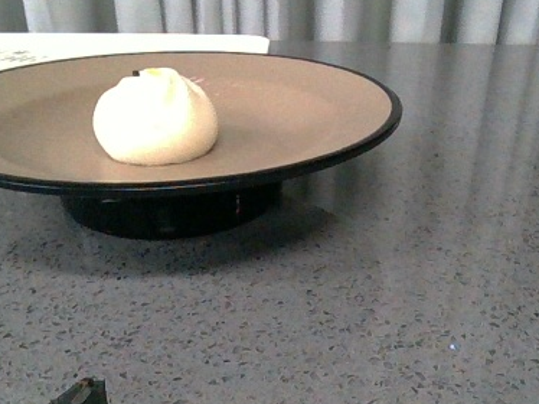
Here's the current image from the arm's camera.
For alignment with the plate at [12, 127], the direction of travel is left.
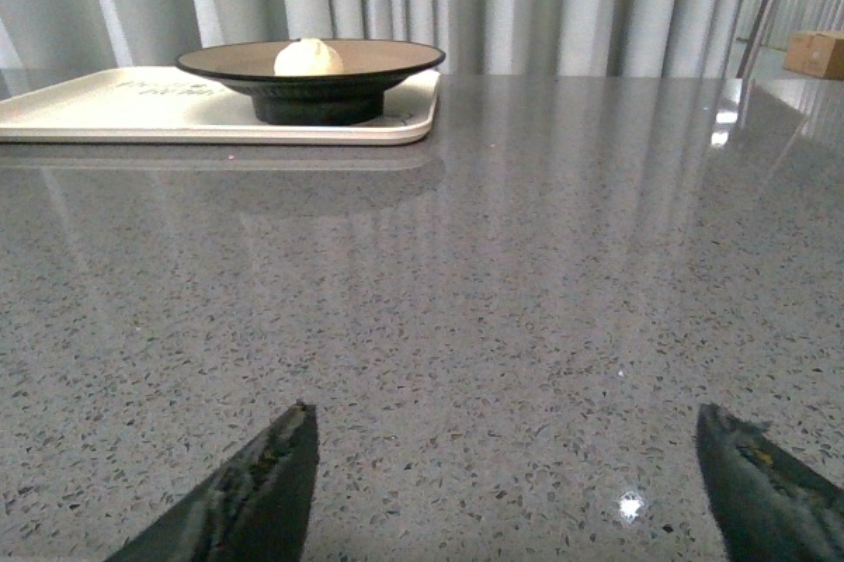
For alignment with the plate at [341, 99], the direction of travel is left.
